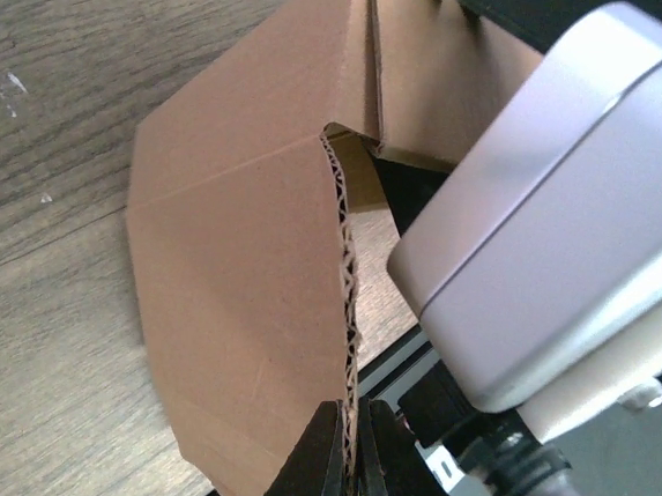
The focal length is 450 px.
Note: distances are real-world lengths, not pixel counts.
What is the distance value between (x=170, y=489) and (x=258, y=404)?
181mm

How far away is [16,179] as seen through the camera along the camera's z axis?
0.252 meters

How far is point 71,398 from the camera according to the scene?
257 mm

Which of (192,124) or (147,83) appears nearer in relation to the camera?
(192,124)

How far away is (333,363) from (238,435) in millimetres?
83

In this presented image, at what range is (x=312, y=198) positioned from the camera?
0.108 m

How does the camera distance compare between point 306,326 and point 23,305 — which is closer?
point 306,326

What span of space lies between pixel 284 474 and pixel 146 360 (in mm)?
238

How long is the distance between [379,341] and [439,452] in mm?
109

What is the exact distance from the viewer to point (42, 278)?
254 mm

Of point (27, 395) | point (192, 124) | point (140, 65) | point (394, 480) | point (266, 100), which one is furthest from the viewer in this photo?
point (140, 65)

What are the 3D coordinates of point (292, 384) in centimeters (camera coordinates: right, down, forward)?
(-1.0, 3.7, 12.2)

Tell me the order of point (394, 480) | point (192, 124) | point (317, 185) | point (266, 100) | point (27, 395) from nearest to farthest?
point (394, 480) → point (317, 185) → point (266, 100) → point (192, 124) → point (27, 395)

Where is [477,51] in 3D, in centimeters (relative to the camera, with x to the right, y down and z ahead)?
(4.1, -5.5, 12.6)

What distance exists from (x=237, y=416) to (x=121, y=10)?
0.249m

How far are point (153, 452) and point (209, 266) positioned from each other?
0.572 feet

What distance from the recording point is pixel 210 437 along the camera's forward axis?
20.1 cm

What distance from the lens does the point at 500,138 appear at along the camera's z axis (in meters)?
0.076

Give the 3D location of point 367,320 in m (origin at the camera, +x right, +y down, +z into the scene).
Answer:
(0.028, 0.055, 0.339)

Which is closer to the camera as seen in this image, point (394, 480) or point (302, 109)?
point (394, 480)

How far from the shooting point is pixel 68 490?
255mm

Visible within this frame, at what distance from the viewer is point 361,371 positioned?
1.102ft

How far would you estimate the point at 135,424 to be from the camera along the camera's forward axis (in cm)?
27.0
